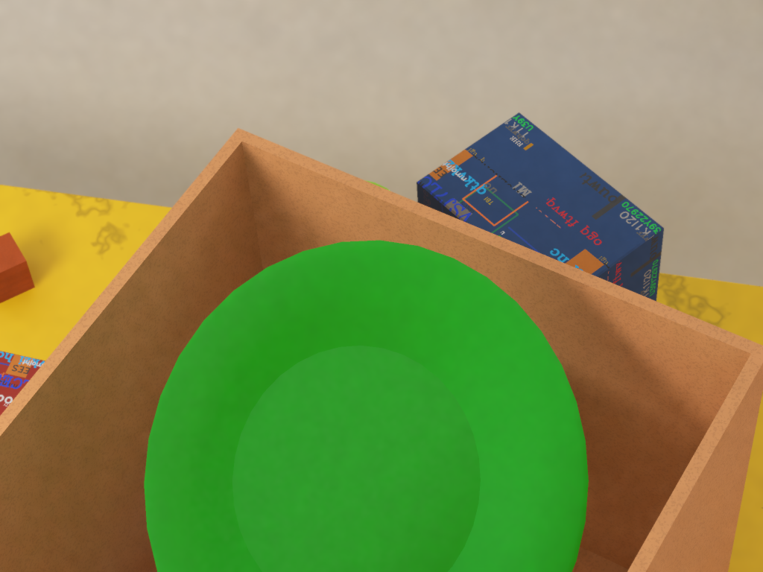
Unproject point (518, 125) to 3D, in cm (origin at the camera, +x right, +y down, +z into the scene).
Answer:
(6.6, -7.8, 91.5)

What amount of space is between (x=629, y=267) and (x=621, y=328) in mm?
74

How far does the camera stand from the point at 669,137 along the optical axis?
4.071 ft

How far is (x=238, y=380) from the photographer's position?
0.742 metres

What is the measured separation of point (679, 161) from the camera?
1257mm

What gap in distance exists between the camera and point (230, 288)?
0.907m

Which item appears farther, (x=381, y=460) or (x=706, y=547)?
(x=706, y=547)

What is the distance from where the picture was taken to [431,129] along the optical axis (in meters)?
1.284

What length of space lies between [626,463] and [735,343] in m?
0.129

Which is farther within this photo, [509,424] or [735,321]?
[735,321]

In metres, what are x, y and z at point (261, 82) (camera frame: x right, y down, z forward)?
(-0.081, -0.138, 1.282)

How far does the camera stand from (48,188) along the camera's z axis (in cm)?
142.9

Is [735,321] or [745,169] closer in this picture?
[735,321]

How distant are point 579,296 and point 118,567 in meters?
0.272

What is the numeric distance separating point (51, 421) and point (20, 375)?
183mm

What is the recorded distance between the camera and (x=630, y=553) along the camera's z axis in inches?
37.23

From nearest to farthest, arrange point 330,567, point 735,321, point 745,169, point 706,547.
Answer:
point 330,567 < point 706,547 < point 735,321 < point 745,169

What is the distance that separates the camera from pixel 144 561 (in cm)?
94.1

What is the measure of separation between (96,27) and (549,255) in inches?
20.23

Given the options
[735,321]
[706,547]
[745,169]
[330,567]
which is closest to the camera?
[330,567]

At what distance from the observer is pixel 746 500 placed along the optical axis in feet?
3.225

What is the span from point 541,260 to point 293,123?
52.8cm

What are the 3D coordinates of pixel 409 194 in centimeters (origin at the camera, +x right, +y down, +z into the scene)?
(2.0, -6.5, 134.4)
